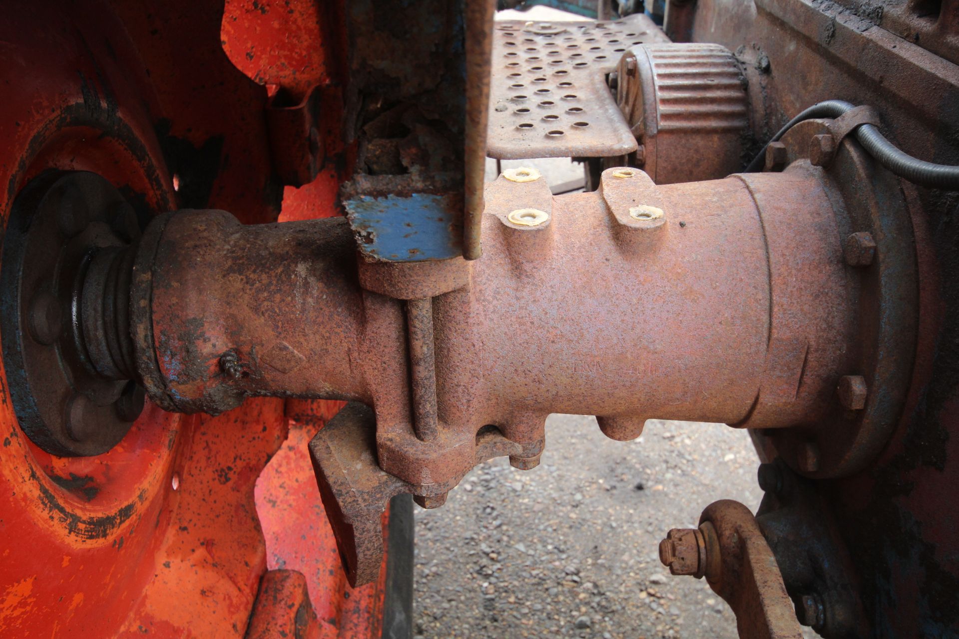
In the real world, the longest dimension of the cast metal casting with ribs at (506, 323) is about 20 in.
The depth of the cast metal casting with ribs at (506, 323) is 27 in.
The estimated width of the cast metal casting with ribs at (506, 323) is 8 in.
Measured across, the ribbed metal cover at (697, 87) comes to 5 in.
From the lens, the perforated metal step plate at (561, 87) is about 43 in away.
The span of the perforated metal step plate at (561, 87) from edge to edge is 9 in.
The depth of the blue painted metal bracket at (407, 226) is 23 in.
